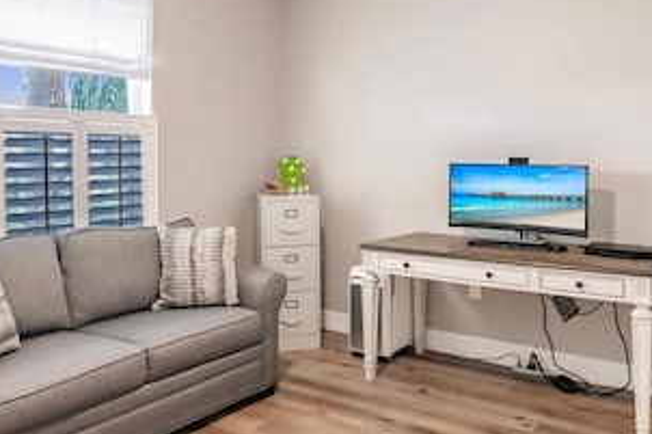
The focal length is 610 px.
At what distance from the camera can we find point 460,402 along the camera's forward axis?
311 cm

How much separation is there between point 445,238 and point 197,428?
66.8 inches

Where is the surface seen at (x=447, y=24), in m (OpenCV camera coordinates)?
(0.77, -1.21, 3.68)

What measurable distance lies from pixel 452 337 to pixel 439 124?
4.39 ft

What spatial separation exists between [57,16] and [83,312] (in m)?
1.52

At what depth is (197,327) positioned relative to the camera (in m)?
2.87

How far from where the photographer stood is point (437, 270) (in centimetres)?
316

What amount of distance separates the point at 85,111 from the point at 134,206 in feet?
2.01

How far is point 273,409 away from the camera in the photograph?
3.10 m

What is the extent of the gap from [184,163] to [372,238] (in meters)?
1.33

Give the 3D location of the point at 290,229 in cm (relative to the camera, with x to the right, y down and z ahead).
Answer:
(-22, 7, 403)

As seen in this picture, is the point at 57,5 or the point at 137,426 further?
the point at 57,5

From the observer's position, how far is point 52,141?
3.19 m

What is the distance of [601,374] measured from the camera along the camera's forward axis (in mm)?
3267

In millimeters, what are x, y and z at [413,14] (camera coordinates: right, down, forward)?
(576, -1328, 3817)

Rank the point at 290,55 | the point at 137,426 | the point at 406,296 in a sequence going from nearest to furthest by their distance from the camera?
the point at 137,426 < the point at 406,296 < the point at 290,55

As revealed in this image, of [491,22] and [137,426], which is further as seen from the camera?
[491,22]

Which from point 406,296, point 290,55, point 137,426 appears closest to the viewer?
point 137,426

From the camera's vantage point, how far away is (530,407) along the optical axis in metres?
3.04

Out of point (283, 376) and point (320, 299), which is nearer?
point (283, 376)

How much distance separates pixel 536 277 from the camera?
2845mm

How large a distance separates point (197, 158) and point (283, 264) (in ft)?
2.89

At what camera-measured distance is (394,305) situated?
365 centimetres
